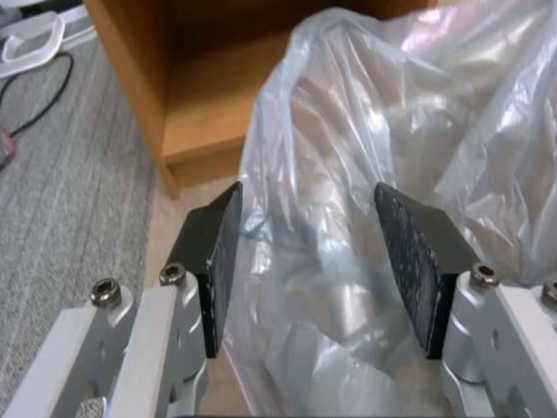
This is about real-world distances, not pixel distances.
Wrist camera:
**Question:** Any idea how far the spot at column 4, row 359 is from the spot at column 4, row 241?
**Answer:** Close to 16.9 cm.

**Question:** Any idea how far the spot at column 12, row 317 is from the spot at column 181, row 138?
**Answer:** Close to 29.5 cm.

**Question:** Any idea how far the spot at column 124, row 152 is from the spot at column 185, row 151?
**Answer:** Close to 19.2 cm.

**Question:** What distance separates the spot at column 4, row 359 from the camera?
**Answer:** 41.0 cm from the camera.

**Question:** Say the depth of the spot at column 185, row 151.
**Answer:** The camera is 45.2 cm from the spot at column 185, row 151.

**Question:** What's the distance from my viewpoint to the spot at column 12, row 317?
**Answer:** 43.9 cm.

